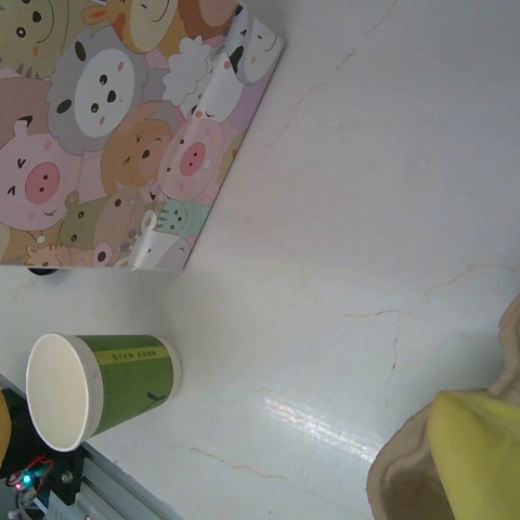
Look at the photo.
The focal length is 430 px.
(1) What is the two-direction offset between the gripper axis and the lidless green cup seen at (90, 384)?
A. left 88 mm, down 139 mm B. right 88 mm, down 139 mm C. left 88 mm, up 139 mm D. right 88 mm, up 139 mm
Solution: A
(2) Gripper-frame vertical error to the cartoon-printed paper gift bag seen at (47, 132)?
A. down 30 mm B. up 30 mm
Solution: B
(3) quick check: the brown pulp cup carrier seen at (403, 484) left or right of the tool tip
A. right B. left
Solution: A
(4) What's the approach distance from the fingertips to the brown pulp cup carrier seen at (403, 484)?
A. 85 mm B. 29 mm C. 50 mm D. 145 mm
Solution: A
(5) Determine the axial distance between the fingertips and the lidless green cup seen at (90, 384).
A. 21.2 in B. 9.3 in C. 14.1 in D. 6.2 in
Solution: D
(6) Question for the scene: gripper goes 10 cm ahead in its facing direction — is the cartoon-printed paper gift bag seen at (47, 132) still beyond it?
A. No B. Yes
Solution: B
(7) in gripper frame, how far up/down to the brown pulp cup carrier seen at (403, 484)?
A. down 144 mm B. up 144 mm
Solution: A
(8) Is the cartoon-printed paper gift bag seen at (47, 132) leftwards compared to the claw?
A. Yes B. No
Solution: A
